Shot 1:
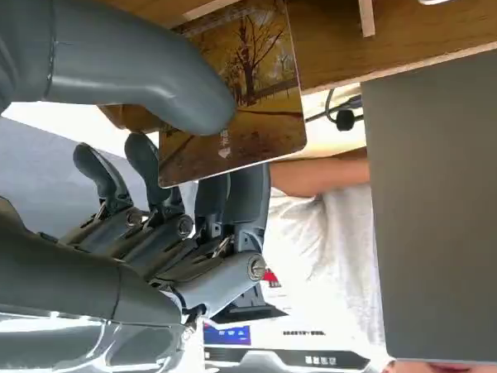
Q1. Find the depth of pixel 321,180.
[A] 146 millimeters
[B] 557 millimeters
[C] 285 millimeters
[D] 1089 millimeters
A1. B

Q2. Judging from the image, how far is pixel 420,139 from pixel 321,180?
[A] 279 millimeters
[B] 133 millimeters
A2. A

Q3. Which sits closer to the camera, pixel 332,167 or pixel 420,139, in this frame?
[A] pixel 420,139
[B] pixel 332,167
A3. A

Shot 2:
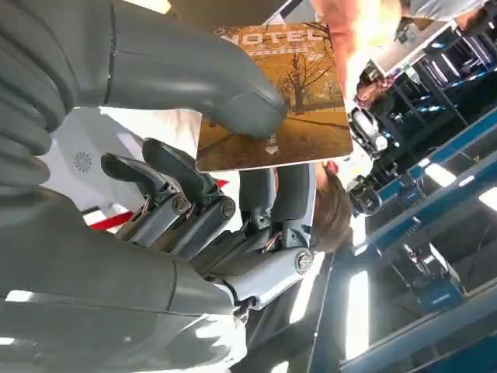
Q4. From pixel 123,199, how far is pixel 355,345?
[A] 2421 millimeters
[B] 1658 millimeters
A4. A

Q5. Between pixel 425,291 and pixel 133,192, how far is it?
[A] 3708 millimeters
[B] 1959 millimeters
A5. B

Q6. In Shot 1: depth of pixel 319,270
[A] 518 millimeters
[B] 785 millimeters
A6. A

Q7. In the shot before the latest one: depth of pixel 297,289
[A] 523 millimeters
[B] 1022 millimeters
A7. A

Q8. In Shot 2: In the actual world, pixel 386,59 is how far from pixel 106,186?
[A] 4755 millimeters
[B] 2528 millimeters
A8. B

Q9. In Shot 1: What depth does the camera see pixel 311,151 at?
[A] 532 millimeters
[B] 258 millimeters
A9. A

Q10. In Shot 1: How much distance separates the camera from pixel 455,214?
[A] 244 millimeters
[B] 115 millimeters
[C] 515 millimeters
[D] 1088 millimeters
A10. A

